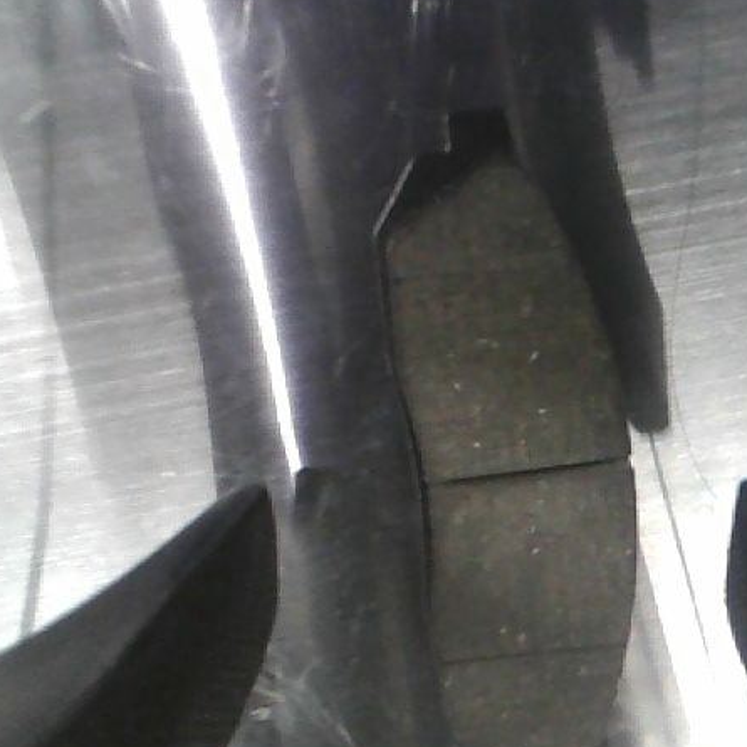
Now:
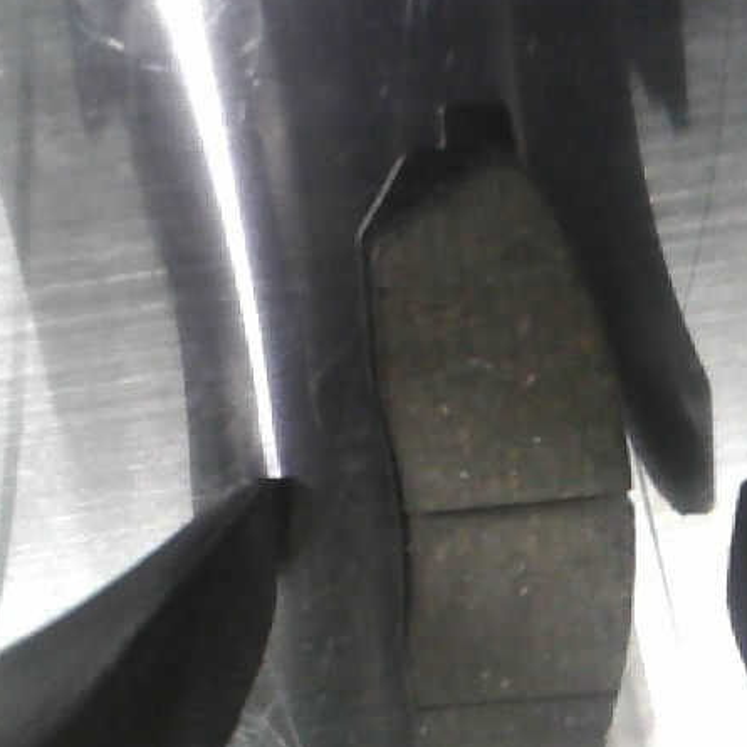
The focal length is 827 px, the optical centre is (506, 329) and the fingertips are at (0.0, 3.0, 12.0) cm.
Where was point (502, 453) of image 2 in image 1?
[510, 424]
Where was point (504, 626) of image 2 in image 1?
[518, 584]
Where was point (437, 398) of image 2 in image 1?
[450, 376]
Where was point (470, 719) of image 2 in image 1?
[491, 672]
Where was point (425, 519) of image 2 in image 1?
[443, 487]
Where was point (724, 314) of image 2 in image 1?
[711, 293]
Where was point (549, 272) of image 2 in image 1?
[547, 258]
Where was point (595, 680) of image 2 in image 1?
[605, 632]
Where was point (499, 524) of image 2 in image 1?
[510, 489]
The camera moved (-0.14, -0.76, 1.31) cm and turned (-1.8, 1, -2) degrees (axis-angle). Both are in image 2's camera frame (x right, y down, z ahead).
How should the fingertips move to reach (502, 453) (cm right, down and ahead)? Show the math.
Match in image 1: (510, 424)
Lens distortion: small
Corrected for the turn = (510, 424) rotated by (1.8, -1, 2) degrees = (493, 398)
Parallax in y = 398 - 453 = -55 px
Pixels from centre = 398 - 329 = 69 px
Depth = (focal length × move down - pixels from centre × move ahead) / parallax = (827 × (-0.76) - 69 × 1.31) / (-55) = (-628.52 - 90.39) / (-55) = -718.91 / (-55) = 13.1 cm
Right of the camera = (x - centre x) × depth / focal length = (502 - 506) × 13.1 / 827 = -0.1 cm
Down from the camera = (y - centre y) × depth / focal length = (453 - 329) × 13.1 / 827 = 2.0 cm
From the fingertips = (right, down, depth) - fingertips = (-0.1, 2.0, 13.1) - (0.0, 3.0, 12.0) = (-0.1, -1.0, 1.1) cm
If I closed now, would that point be between the fingertips? maybe
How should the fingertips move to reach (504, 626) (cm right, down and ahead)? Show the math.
Match in image 1: (518, 584)
Lens distortion: small
Corrected for the turn = (518, 584) rotated by (1.8, -1, 2) degrees = (495, 556)
Parallax in y = 556 - 626 = -70 px
Pixels from centre = 556 - 329 = 227 px
Depth = (focal length × move down - pixels from centre × move ahead) / parallax = (827 × (-0.76) - 227 × 1.31) / (-70) = (-628.52 - 297.37) / (-70) = -925.89 / (-70) = 13.2 cm
Right of the camera = (x - centre x) × depth / focal length = (504 - 506) × 13.2 / 827 = 0.0 cm
Down from the camera = (y - centre y) × depth / focal length = (626 - 329) × 13.2 / 827 = 4.7 cm
From the fingertips = (right, down, depth) - fingertips = (0.0, 4.7, 13.2) - (0.0, 3.0, 12.0) = (0.0, 1.7, 1.2) cm
If I closed now, would that point be between the fingertips? no
